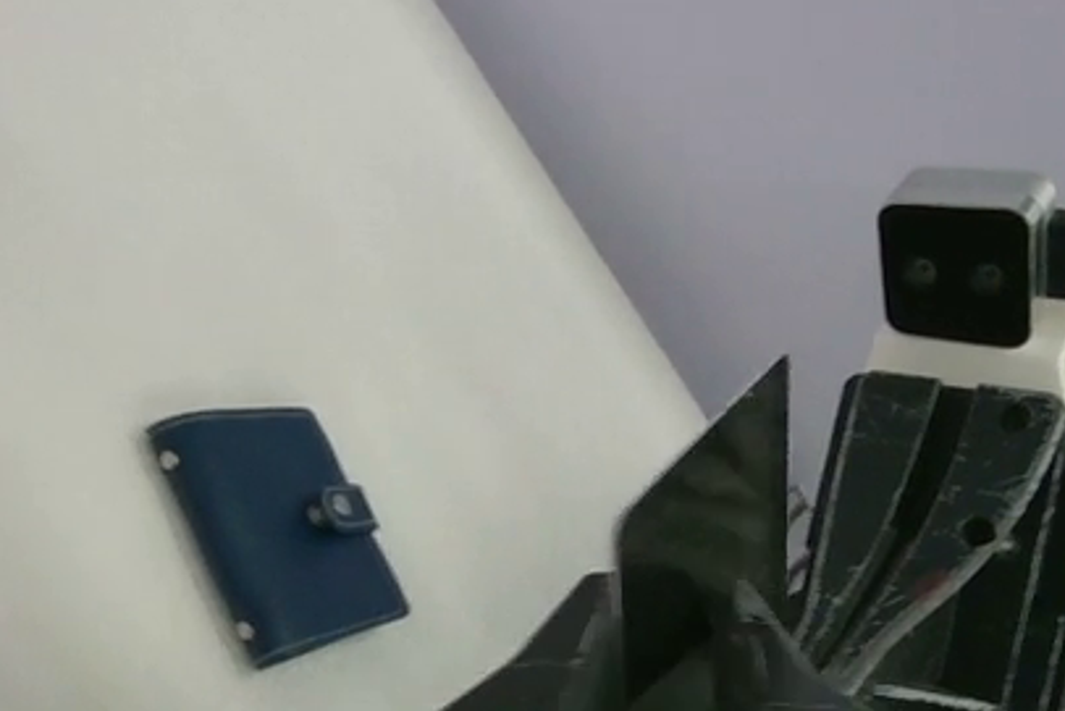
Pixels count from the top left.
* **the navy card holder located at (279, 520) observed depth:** 41.0 centimetres.
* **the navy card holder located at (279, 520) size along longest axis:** 10.4 centimetres.
